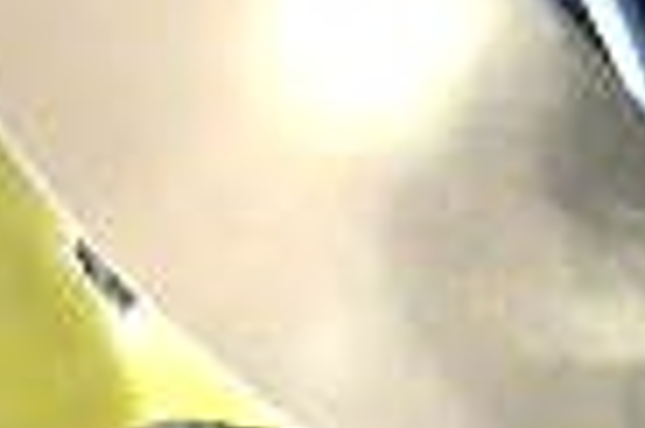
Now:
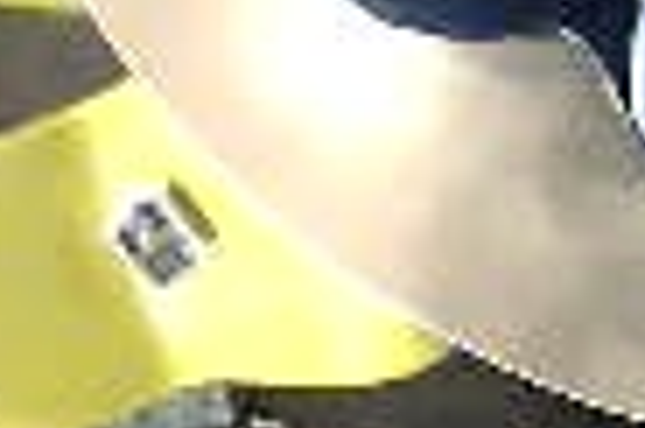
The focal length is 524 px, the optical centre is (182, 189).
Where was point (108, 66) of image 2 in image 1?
hidden
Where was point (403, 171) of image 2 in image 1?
[290, 200]
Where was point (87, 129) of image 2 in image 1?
hidden
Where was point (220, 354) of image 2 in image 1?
[190, 390]
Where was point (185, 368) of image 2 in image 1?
[154, 403]
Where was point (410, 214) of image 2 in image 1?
[307, 277]
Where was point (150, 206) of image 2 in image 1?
hidden
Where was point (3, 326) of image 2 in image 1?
out of view
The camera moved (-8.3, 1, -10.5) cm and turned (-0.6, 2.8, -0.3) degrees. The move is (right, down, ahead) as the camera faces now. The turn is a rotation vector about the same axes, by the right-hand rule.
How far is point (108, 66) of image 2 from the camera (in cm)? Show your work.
Same point in image 1: hidden, so can't triangulate
Depth by eye ≈ 146.5 cm
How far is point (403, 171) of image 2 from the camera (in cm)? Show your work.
Same point in image 1: (290, 200)
Lens distortion: too large to triangulate
Depth by eye ≈ 23.5 cm
